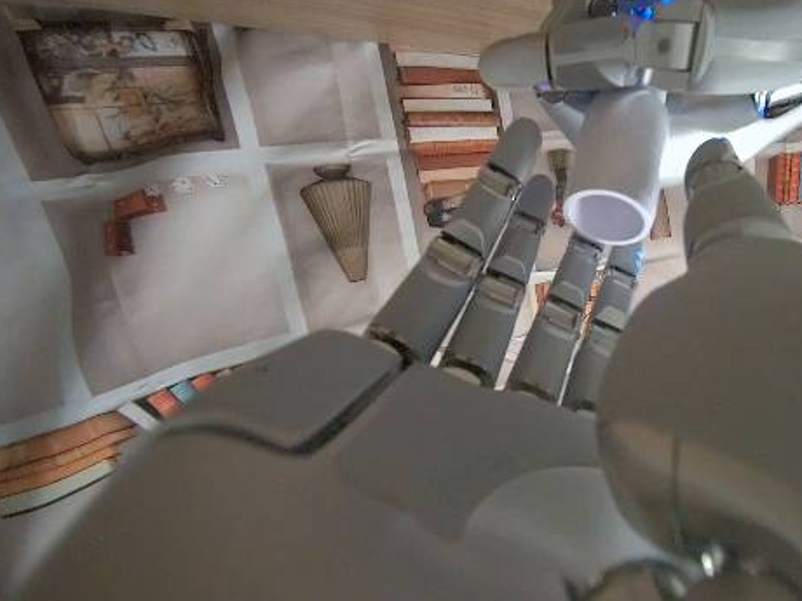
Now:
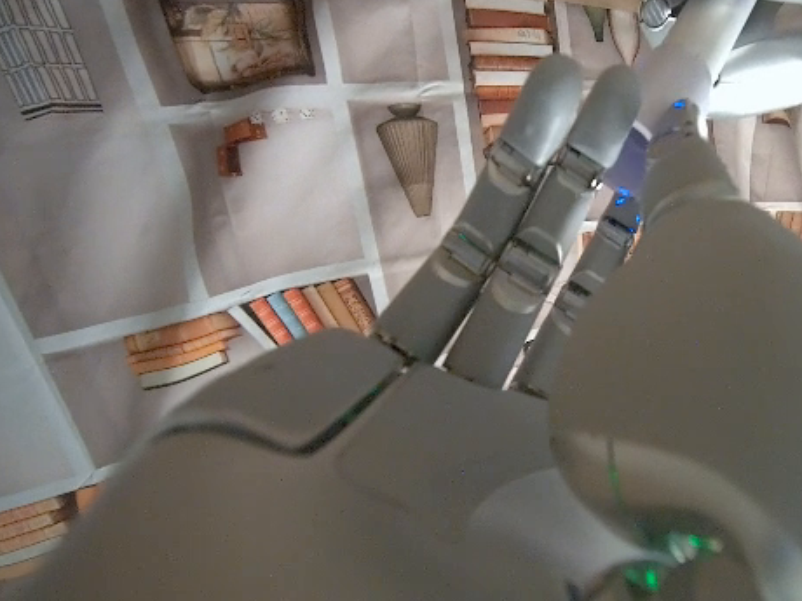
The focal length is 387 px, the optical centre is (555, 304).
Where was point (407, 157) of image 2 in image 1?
[336, 220]
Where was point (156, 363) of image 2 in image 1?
[18, 483]
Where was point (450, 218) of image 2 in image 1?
[389, 281]
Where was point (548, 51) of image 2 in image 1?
[486, 105]
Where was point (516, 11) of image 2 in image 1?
[452, 67]
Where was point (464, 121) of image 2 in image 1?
[400, 178]
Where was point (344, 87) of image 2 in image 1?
[261, 151]
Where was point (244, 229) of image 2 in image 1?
[139, 313]
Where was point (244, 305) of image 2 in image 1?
[141, 400]
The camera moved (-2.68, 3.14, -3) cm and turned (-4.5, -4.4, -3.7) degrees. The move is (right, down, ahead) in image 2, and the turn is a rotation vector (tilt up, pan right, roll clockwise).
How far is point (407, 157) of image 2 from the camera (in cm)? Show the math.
Same point in image 1: (336, 220)
Lens distortion: small, but non-square pixels can throw off triangulation
Estimated depth: about 52.4 cm
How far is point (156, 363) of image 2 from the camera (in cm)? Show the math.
Same point in image 1: (18, 483)
Lens distortion: small, but non-square pixels can throw off triangulation
Estimated depth: about 45.6 cm
